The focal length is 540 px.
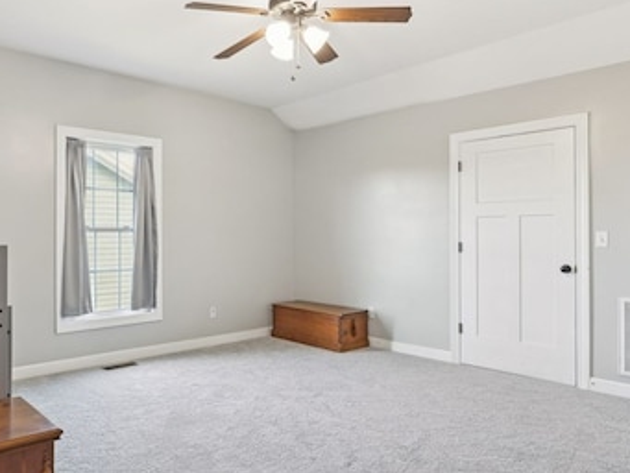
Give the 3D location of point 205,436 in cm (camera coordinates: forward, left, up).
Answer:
(307, 64, -117)

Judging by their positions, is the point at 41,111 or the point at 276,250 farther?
the point at 276,250

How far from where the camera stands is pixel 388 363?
4.93 m

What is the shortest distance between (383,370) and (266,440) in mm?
1804

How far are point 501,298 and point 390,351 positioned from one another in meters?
1.18

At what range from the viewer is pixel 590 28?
3951 millimetres

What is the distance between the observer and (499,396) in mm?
4075

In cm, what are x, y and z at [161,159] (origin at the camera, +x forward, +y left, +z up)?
(499, 148, 73)

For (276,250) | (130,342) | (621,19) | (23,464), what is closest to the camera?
(23,464)

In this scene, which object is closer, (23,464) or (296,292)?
(23,464)

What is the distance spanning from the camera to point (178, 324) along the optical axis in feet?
16.9

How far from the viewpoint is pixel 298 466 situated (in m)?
2.75

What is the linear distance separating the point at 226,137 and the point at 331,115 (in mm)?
1140

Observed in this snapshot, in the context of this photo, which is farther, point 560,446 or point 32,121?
point 32,121

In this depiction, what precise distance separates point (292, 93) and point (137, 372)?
311 centimetres

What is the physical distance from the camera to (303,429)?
3255 mm

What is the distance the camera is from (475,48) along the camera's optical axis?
4.42 metres

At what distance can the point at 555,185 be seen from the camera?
452 cm

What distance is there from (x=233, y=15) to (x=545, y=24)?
7.13 feet

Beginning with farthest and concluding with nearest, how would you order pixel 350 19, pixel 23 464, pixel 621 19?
1. pixel 621 19
2. pixel 350 19
3. pixel 23 464

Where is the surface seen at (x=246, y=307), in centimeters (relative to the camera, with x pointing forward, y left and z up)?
(581, 77, -77)

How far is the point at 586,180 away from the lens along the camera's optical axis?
4.35 metres

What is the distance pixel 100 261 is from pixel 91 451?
2.22 metres
